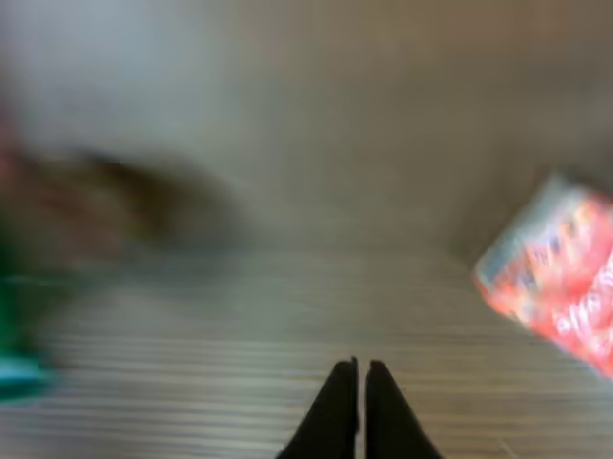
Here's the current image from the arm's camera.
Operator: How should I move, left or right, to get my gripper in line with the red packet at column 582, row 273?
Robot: Right.
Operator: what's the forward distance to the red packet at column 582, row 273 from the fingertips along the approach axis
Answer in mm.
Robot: 58 millimetres from the fingertips.
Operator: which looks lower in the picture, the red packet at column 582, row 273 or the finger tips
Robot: The finger tips are lower in the picture.
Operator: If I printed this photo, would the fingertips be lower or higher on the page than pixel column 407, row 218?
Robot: The fingertips are lower in the photo.
